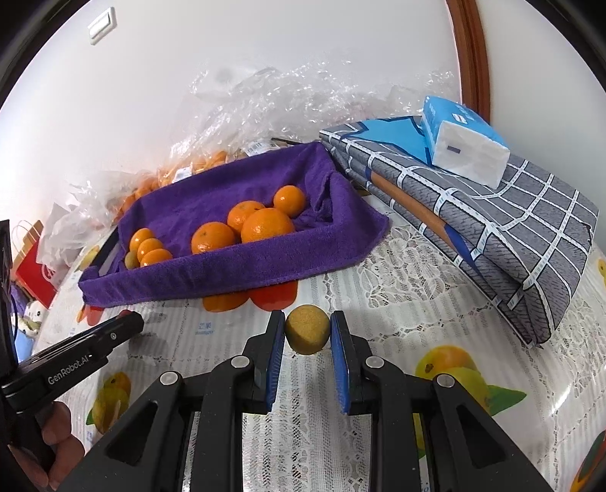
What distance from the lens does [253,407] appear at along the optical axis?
2.52 inches

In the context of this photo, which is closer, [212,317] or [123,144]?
[212,317]

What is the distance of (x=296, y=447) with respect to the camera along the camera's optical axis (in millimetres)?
88

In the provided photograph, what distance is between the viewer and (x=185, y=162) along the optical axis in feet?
1.342

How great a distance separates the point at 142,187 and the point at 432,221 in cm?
52.1

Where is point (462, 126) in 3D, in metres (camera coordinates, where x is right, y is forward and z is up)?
(0.154, 0.169, 0.120)

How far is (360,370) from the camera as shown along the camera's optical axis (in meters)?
0.073

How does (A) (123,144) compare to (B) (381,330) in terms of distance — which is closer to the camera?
(B) (381,330)

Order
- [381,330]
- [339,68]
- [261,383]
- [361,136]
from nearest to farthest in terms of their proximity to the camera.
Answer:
[261,383] < [381,330] < [361,136] < [339,68]

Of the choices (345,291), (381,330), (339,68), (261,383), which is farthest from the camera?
(339,68)

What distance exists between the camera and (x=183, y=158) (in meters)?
0.415

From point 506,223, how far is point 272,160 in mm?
290

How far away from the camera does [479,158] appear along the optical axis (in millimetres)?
181

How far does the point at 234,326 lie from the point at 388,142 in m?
0.254

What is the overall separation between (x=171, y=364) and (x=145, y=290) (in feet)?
0.266

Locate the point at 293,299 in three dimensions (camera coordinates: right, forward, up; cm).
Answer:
(-0.7, 16.5, -3.8)

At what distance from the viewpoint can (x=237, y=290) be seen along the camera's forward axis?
0.179 meters

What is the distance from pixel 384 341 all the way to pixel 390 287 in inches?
1.59

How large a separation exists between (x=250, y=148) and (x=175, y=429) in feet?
1.270

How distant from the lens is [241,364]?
75mm

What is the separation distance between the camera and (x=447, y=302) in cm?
13.3

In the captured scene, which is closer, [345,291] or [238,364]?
[238,364]

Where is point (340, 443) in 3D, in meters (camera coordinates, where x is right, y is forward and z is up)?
(0.018, 0.086, -0.098)
